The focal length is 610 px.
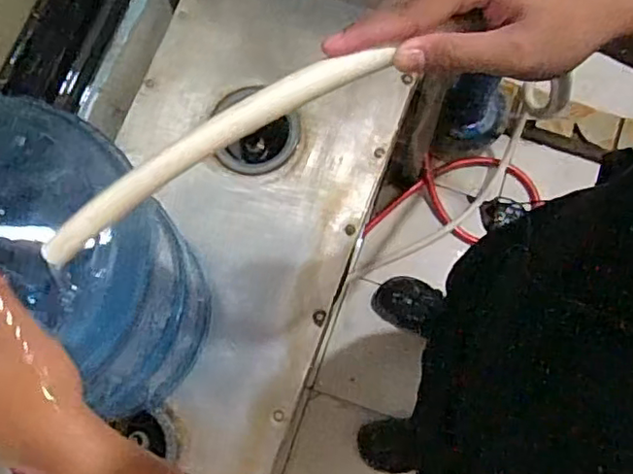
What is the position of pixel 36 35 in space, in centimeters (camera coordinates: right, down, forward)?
(-39.9, -28.7, 86.4)

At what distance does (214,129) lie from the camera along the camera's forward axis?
339 mm

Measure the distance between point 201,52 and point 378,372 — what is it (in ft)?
2.882

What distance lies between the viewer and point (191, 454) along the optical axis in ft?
2.489

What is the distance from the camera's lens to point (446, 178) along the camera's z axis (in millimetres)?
1531

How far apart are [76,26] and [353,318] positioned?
0.902 metres

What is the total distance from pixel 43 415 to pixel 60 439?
0.063 feet

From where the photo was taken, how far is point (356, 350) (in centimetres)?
146.4

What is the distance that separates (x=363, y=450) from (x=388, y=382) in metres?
0.165

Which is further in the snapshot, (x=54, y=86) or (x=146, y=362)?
(x=54, y=86)

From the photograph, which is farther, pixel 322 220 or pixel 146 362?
pixel 322 220

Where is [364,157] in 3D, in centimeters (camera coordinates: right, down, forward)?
(6.5, -10.7, 82.4)

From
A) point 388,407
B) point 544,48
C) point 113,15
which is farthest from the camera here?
point 388,407

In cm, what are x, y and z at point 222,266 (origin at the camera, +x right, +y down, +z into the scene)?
(-12.7, 4.0, 82.2)

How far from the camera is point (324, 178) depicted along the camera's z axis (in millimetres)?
834

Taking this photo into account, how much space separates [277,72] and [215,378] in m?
0.440

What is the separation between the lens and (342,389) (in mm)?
1425

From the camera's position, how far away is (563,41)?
12.79 inches

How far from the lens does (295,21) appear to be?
893mm

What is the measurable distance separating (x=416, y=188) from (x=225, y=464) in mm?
937

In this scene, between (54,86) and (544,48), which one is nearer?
(544,48)

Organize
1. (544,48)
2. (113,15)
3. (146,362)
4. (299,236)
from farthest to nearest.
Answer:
(113,15) > (299,236) > (146,362) > (544,48)

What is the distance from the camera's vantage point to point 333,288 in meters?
0.805
